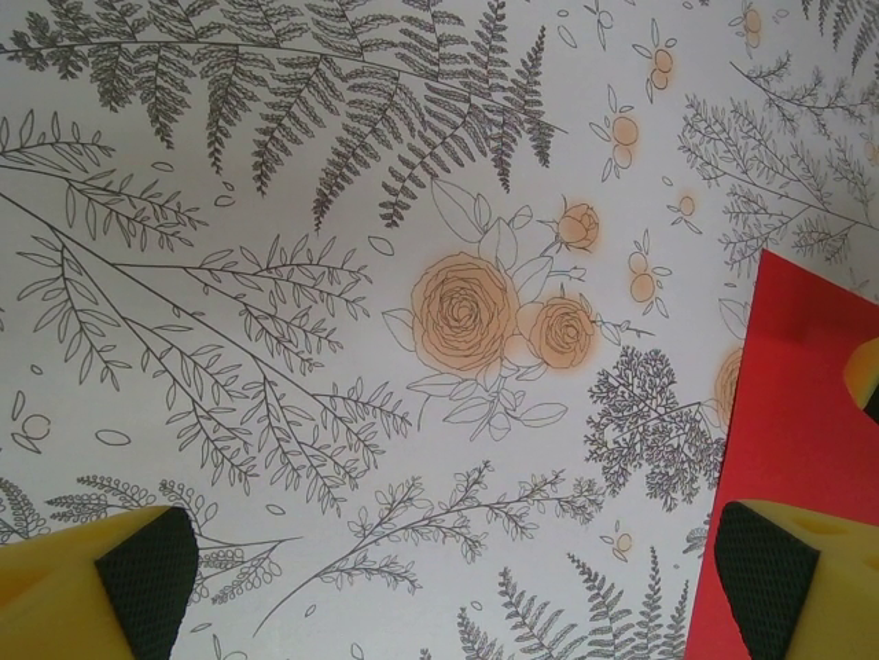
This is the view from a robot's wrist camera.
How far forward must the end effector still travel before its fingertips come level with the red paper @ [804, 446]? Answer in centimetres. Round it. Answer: 14
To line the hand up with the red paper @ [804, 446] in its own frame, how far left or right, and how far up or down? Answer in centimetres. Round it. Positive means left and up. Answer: (-18, -10)
